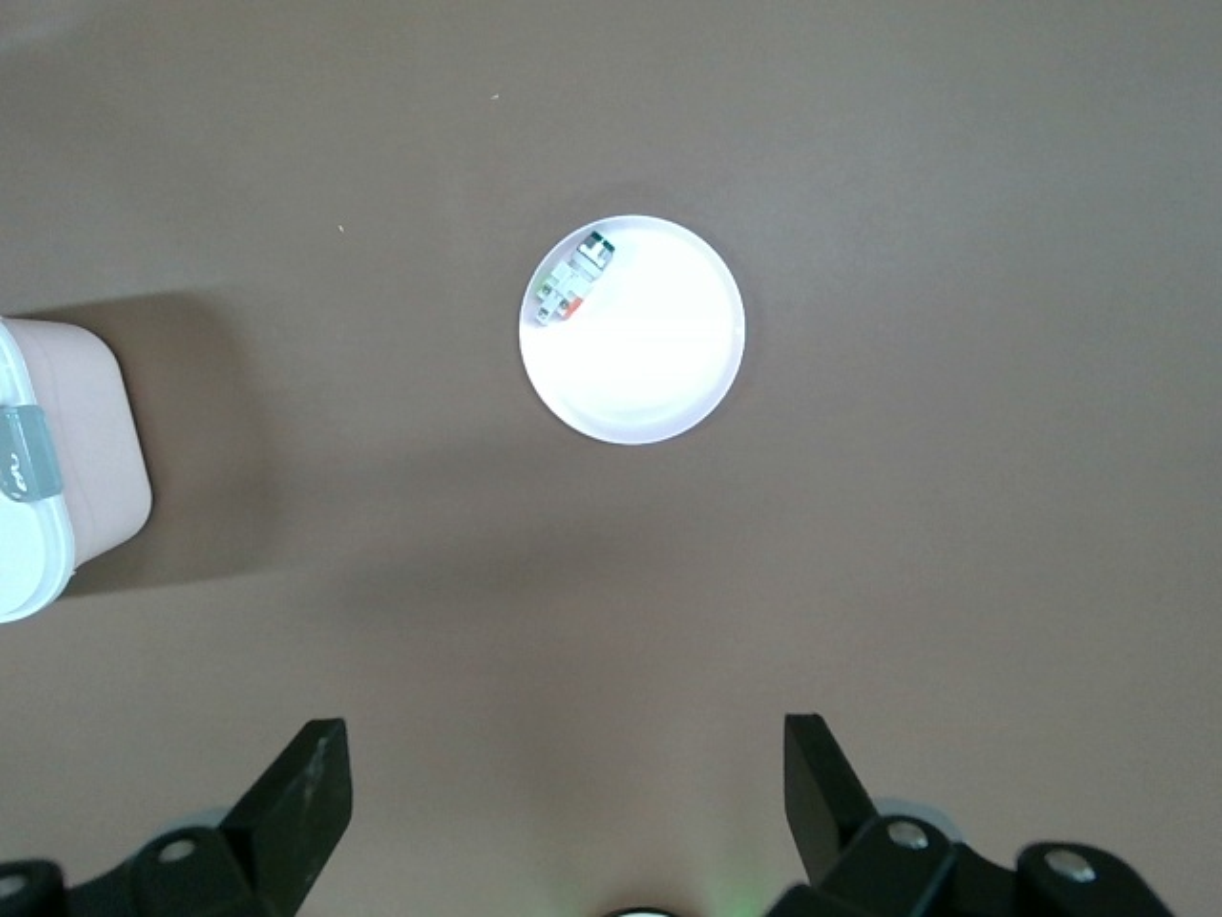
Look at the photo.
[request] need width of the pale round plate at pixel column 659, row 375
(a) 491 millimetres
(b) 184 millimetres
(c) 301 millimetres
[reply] (b)
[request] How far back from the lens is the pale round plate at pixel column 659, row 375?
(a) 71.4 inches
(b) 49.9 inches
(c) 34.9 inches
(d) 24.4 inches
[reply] (d)
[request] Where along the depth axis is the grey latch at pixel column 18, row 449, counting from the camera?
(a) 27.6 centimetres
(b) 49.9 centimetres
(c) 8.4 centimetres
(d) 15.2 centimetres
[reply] (b)
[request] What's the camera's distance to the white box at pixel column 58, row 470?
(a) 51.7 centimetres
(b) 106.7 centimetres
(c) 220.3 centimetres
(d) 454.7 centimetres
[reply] (a)
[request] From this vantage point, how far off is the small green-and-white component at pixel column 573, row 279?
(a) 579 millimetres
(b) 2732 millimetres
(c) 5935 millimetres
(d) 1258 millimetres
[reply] (a)
